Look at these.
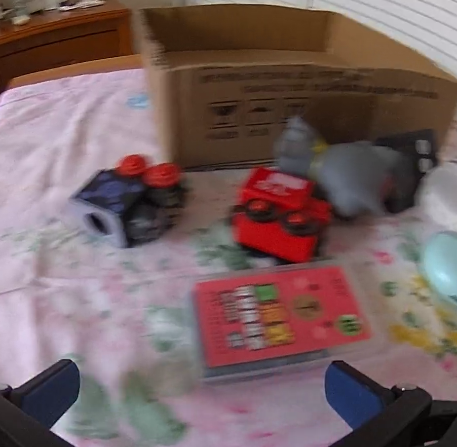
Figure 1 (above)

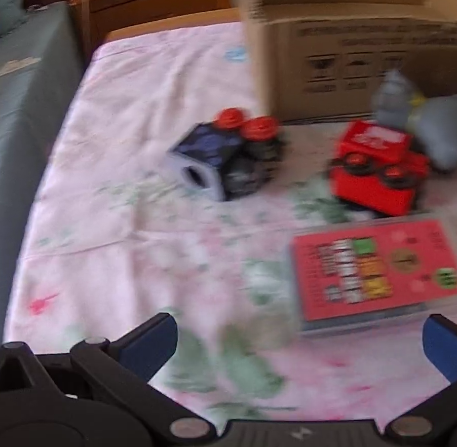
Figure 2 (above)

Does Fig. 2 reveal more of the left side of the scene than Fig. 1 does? Yes
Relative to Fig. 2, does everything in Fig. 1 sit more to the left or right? Left
